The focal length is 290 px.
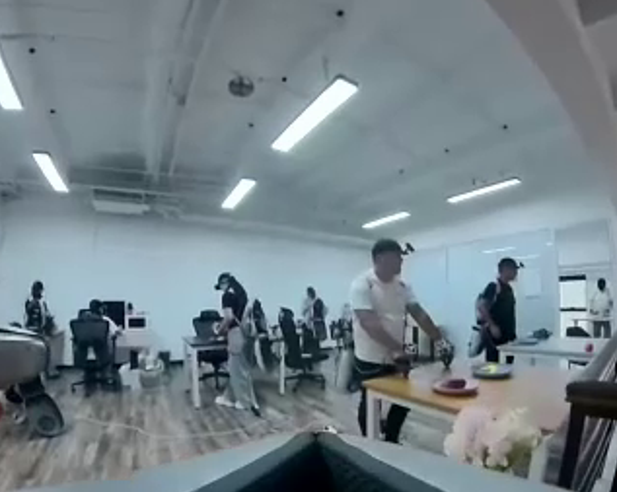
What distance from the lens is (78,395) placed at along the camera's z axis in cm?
289.9

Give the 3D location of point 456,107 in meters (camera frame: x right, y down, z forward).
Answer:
(1.878, -1.827, 3.460)

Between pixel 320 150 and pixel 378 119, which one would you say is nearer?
pixel 378 119

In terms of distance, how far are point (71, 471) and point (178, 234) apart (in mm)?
4051

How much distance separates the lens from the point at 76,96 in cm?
261.4

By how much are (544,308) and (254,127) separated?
503.9 cm

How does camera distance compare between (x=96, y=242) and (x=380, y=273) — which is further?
(x=96, y=242)

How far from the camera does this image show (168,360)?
455.8 cm

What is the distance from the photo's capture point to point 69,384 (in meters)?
3.303

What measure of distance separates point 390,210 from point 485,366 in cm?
521.2

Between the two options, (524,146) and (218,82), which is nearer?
(218,82)

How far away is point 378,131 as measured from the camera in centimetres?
408.4

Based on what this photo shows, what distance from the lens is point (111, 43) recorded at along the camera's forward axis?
6.942 feet

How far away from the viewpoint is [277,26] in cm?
238.2

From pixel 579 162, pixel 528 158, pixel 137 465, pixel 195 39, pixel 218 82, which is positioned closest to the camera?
pixel 137 465

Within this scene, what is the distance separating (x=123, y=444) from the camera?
1.909 m

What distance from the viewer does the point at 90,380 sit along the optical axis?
3.246 metres

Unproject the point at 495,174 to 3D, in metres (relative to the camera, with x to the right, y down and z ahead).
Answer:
(3.510, -1.447, 5.030)

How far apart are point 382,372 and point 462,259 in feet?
13.541

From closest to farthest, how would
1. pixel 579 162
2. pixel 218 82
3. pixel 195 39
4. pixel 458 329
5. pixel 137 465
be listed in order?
pixel 137 465 → pixel 195 39 → pixel 218 82 → pixel 579 162 → pixel 458 329

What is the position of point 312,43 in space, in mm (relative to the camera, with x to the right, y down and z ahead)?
(28, -1953, 2611)

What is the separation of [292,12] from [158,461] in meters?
3.775

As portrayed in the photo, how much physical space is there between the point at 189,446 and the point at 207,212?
3955 mm
